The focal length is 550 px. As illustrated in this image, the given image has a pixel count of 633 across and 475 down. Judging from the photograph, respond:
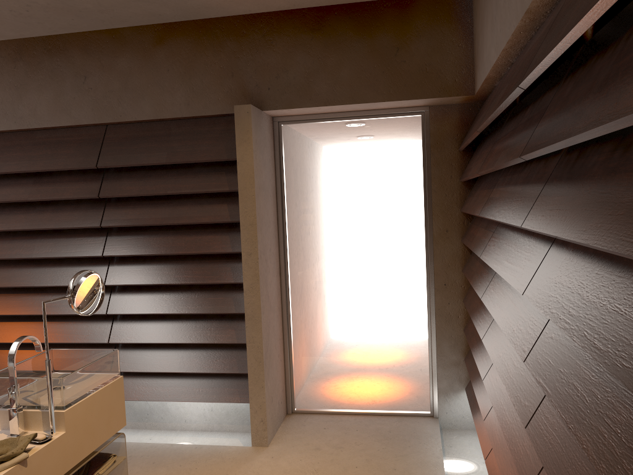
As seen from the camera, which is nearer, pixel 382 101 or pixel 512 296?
pixel 512 296

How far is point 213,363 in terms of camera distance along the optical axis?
11.4ft

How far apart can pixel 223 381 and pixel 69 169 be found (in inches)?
66.4

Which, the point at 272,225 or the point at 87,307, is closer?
the point at 87,307

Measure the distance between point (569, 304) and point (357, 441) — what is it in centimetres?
239

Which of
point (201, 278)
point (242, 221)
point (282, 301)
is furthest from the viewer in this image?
point (282, 301)

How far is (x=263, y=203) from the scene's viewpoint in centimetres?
330

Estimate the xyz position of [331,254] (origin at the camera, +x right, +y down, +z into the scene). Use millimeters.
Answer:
(100, 113, 3630)

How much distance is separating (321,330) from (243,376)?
23.5 inches

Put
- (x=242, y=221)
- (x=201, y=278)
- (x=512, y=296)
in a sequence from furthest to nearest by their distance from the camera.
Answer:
(x=201, y=278), (x=242, y=221), (x=512, y=296)

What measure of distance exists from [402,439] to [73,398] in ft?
6.36

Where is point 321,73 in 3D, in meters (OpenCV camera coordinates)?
(0.03, -0.98, 3.28)

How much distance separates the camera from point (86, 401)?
2.20 metres

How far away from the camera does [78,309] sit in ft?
7.15

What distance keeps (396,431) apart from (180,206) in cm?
195

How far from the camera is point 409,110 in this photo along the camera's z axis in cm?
345

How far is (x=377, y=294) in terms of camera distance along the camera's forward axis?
11.8 ft

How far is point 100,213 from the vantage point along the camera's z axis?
11.7ft

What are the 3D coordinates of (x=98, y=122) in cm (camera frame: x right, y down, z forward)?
(-141, -74, 355)

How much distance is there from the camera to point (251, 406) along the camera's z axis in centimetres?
324

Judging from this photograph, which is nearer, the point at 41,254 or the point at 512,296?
the point at 512,296

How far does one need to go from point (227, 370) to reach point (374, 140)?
174 centimetres

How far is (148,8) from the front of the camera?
9.60 feet
